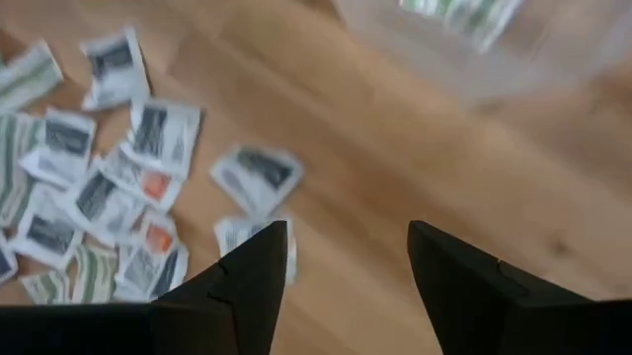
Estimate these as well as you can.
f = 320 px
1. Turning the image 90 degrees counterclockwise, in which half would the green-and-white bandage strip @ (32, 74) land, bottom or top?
Bottom
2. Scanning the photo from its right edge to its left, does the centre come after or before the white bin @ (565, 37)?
After
